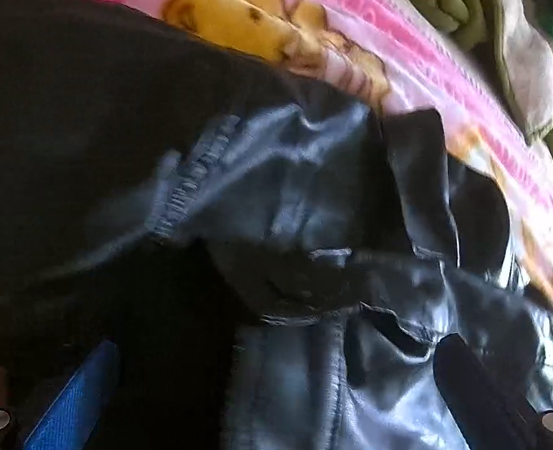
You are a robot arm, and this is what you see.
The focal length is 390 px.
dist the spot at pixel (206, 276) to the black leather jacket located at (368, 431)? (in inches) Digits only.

3.4

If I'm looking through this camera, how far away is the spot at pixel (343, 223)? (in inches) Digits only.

8.1

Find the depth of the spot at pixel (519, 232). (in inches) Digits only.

16.6

